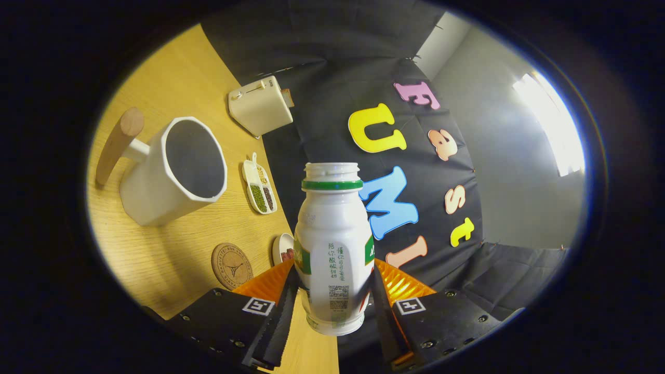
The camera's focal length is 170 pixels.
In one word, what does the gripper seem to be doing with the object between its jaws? Holding
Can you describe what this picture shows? A gripper holds a white bottle near a wooden table with a toaster, a white container with a wooden handle and small dishes, with colorful letters on a black cloth behind.
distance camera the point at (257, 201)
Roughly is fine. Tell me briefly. Roughly 40 cm.
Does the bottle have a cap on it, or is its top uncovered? The bottle has no cap on, so its threaded neck is uncovered.
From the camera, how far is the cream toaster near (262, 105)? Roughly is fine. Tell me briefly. I'd estimate 39 cm.
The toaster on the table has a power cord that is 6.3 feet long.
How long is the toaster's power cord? The toaster's power cord is 6.3 feet long.
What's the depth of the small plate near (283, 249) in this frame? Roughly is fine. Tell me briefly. The depth is 43 cm.
